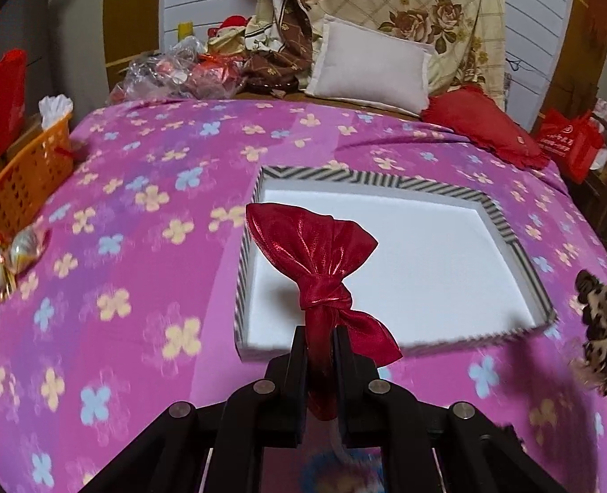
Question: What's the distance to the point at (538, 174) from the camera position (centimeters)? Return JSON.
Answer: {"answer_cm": 53.1}

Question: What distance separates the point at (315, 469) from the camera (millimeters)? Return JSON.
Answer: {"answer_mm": 143}

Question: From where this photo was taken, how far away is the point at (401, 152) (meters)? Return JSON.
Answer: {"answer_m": 0.470}

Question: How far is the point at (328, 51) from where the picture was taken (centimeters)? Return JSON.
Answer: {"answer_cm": 76.1}

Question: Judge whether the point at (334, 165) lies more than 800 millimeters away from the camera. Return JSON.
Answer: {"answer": false}

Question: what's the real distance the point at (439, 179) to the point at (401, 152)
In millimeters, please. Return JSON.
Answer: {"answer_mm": 93}

